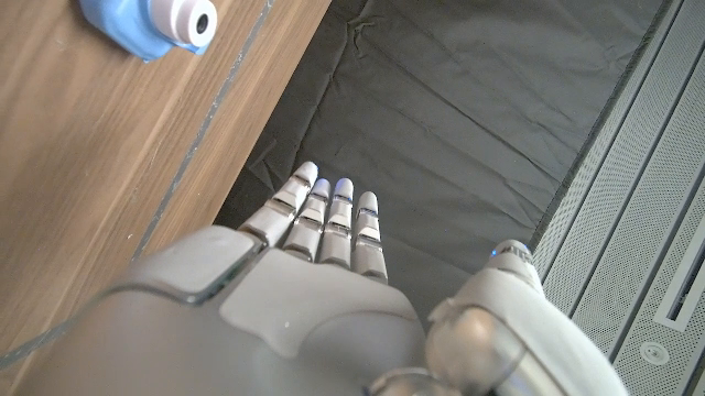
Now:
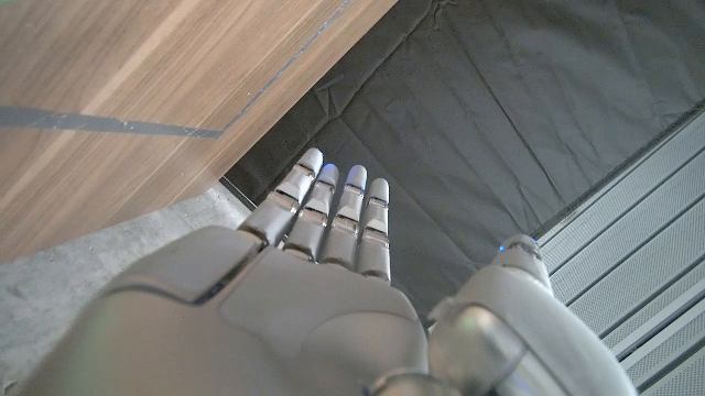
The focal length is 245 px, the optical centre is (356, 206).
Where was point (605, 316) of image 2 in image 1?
[634, 270]
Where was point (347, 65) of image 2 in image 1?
[276, 128]
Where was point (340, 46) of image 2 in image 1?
[258, 114]
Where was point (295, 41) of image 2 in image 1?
[174, 145]
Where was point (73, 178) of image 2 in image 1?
out of view
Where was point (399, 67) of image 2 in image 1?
[335, 109]
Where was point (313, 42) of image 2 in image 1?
[209, 130]
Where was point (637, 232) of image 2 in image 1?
[624, 172]
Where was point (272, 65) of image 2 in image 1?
[151, 188]
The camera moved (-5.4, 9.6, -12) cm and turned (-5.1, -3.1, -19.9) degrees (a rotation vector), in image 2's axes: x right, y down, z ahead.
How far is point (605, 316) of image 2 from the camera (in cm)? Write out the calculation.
In image 1: (634, 270)
Lens distortion: small, but non-square pixels can throw off triangulation
Depth by eye ≈ 119.2 cm
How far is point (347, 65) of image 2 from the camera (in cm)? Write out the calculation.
In image 1: (276, 128)
Lens distortion: small, but non-square pixels can throw off triangulation
Depth by eye ≈ 69.7 cm
